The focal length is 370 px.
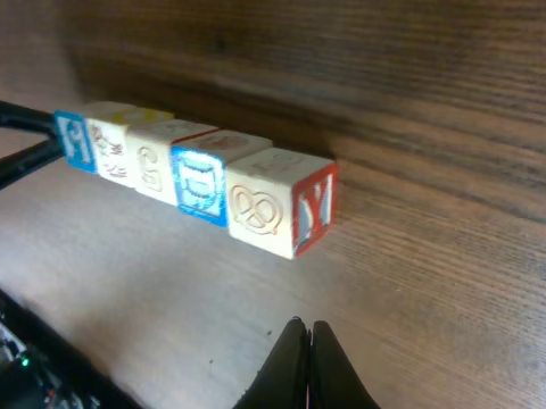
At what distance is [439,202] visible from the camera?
0.121 metres

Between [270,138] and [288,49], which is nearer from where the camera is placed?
[288,49]

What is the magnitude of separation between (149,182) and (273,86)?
0.069 metres

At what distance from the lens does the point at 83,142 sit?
193mm

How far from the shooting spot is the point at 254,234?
0.137 m

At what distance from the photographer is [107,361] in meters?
0.401

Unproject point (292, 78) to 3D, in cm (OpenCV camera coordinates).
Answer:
(0.8, -4.8, 14.0)

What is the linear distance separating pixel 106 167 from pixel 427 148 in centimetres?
14.9

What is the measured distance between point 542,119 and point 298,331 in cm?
8.7

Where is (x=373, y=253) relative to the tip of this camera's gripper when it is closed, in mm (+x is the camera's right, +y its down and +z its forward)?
(32, -15, 51)

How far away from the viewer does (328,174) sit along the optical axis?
0.450 ft

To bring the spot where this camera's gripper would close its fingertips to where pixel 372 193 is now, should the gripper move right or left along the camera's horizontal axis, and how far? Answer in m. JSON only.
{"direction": "right", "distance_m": 0.029}

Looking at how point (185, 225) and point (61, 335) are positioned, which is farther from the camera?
point (61, 335)

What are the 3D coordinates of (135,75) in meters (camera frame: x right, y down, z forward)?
(-0.071, -0.067, 0.198)

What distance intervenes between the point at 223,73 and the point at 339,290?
0.354ft

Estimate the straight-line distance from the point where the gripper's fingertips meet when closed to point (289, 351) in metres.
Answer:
0.022

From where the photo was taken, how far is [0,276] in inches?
21.34

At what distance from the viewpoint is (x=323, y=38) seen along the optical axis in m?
0.127

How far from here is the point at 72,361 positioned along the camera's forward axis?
0.458 m

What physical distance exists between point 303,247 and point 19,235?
400 millimetres

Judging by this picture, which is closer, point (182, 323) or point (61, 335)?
point (182, 323)

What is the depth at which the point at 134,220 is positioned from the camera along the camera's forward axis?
25.6 centimetres

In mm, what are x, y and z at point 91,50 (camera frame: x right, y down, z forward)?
(-101, -86, 215)

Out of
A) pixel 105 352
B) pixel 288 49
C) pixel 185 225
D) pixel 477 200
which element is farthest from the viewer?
pixel 105 352

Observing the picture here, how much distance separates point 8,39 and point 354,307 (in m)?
0.292

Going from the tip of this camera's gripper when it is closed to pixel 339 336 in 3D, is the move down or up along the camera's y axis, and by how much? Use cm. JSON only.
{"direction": "down", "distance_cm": 2.9}

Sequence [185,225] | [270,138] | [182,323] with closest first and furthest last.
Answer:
[270,138]
[185,225]
[182,323]
